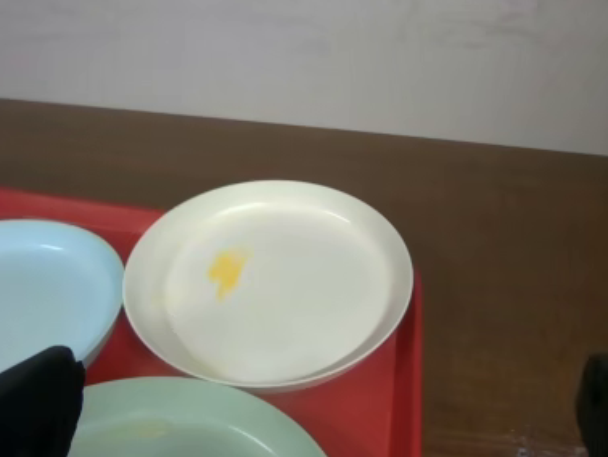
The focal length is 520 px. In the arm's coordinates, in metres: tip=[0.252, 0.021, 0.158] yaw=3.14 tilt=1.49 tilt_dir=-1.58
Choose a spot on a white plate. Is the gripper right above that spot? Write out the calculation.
White plate: at (275, 284)
Spot straight below the gripper: below the picture
Gap right in the picture: about -0.027 m
Gap up in the picture: about 0.212 m
Picture right, in the arm's axes = (cos(yaw), sin(yaw)) = (cos(3.14), sin(3.14)) = (-1.000, 0.002)
Picture up, in the arm's axes = (-sin(yaw), cos(yaw)) = (-0.002, -1.000)
Move = gap right * picture right + gap up * picture up = -0.027 * (-1.000, 0.002) + 0.212 * (-0.002, -1.000) = (0.027, -0.212) m
New position = tip + move = (0.252, 0.021) + (0.027, -0.212) = (0.279, -0.191) m
Length of the move = sqrt(0.027^2 + (-0.212)^2) = 0.214 m
Lined up (within 0.02 m)? 0.214 >= 0.02, so no
